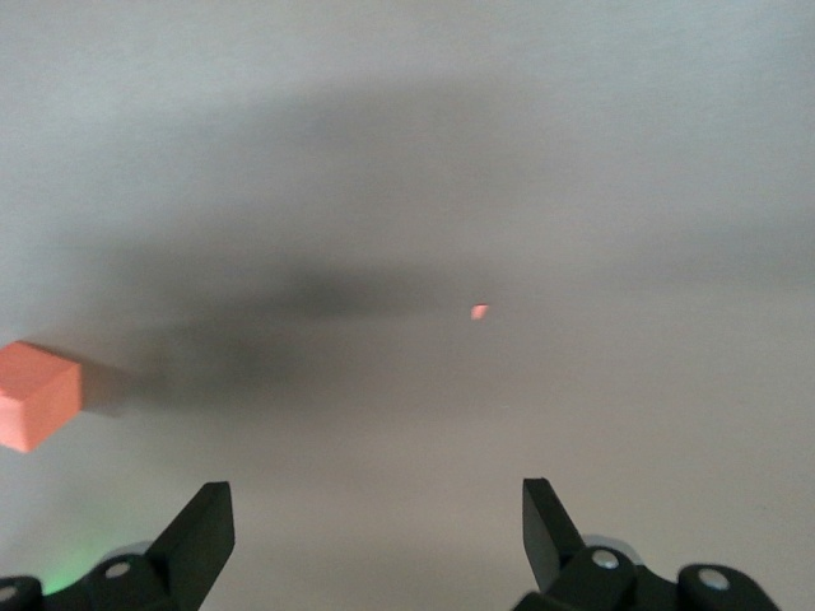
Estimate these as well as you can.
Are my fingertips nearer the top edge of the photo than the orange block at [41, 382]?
no
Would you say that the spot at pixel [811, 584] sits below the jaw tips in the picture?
yes
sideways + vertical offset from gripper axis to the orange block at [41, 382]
0.300 m left; 0.033 m down
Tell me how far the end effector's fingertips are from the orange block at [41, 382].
0.393 m
